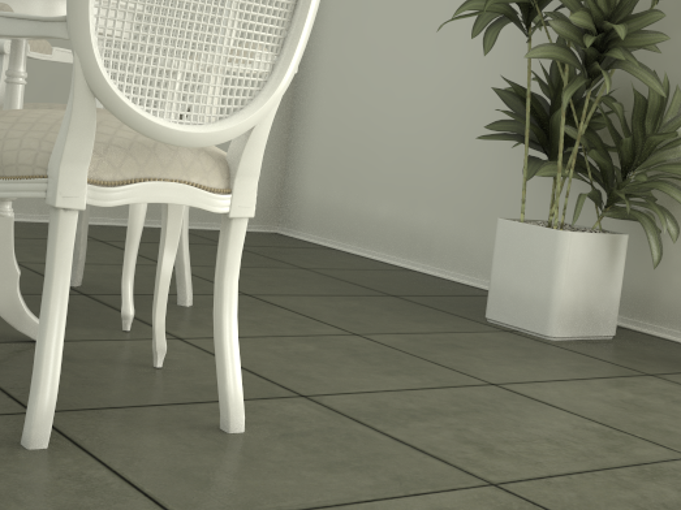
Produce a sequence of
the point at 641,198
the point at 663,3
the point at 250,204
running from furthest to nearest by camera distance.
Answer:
the point at 663,3
the point at 641,198
the point at 250,204

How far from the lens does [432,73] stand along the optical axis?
505 centimetres

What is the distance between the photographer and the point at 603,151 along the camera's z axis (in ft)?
12.5

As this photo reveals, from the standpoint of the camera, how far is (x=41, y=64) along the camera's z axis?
514cm

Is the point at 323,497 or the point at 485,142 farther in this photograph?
the point at 485,142

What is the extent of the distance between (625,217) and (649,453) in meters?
1.53

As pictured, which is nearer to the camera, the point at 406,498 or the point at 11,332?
the point at 406,498

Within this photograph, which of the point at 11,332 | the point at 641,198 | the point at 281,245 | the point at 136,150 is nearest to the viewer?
the point at 136,150

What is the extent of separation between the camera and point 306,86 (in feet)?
19.2

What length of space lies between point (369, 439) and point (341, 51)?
3.59 meters

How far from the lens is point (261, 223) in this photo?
5957 mm

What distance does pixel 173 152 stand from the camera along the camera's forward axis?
2093mm

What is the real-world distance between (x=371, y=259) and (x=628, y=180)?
1863mm

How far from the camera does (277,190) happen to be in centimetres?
598

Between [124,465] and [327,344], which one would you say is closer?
[124,465]

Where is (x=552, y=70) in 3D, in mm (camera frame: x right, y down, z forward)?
(753, -653, 4031)

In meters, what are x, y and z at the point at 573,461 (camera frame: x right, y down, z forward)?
(0.46, 0.41, 2.29)

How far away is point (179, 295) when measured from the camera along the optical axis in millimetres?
3528

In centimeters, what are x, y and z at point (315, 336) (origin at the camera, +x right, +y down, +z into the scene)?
(-7, 23, 329)

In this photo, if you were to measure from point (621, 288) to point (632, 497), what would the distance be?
216 cm

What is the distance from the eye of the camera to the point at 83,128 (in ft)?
6.39

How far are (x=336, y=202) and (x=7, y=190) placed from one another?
143 inches

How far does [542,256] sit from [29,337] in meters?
1.65
